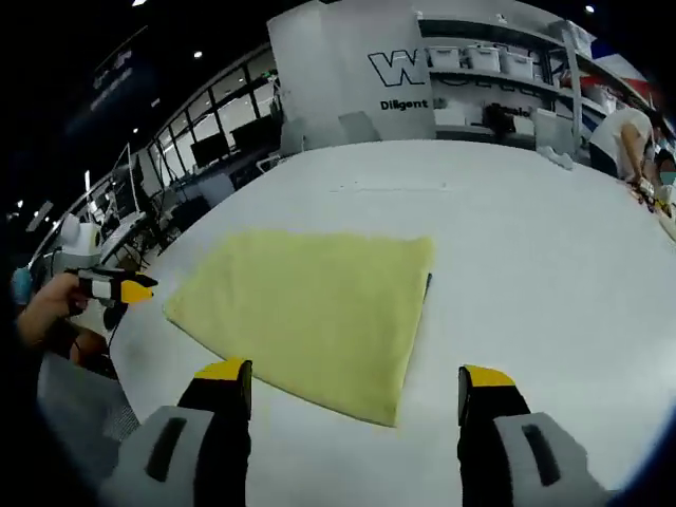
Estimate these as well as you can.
- the surface at (521, 367) depth: 13.3 centimeters
- the surface at (176, 162) depth value: 382.5 centimeters
- depth reading for the surface at (354, 177): 54.0 centimeters
- front-most of the surface at (424, 404), the surface at (174, 358): The surface at (424, 404)
